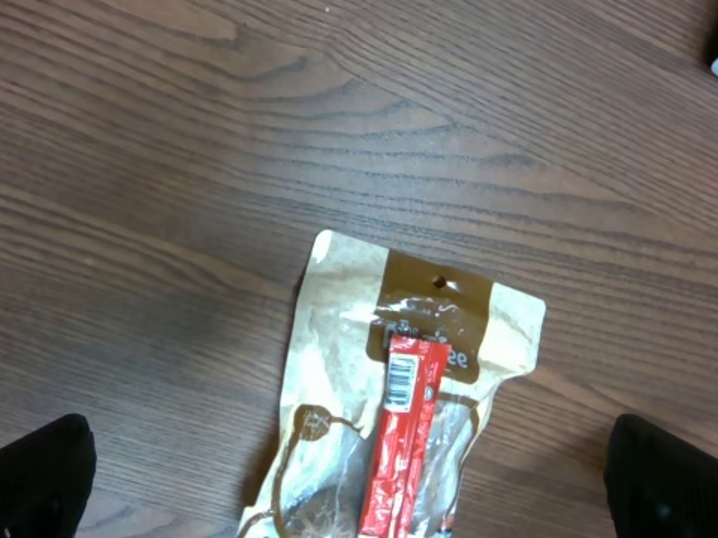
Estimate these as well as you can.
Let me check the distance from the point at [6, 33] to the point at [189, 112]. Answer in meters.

0.093 metres

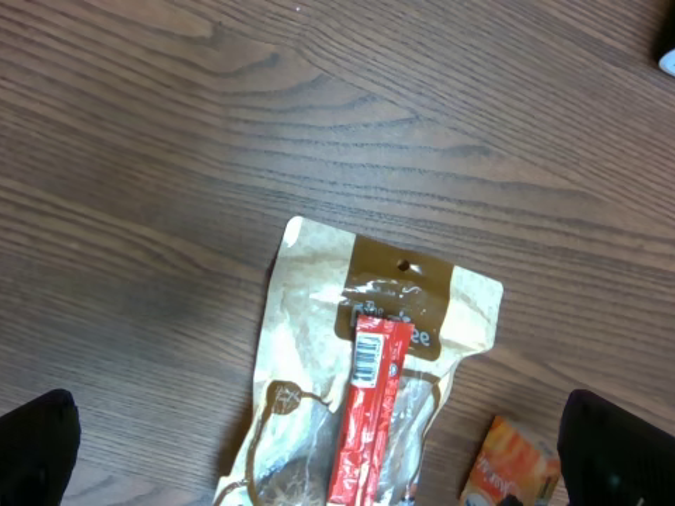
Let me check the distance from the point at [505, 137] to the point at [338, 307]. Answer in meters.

0.155 metres

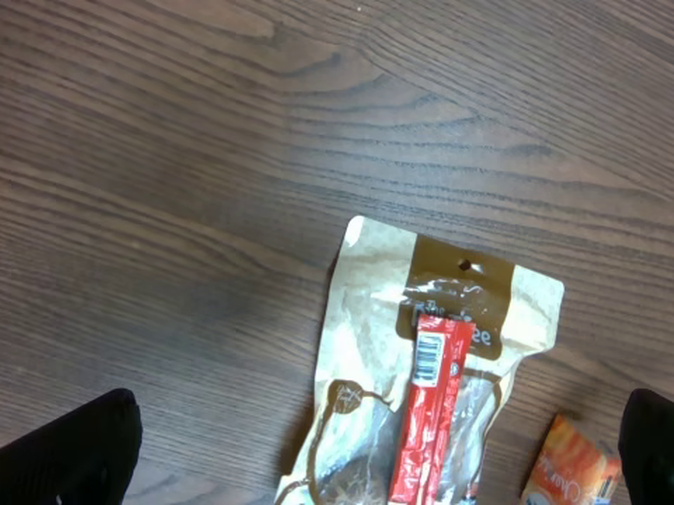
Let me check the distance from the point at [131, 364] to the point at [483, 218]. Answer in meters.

0.236 metres

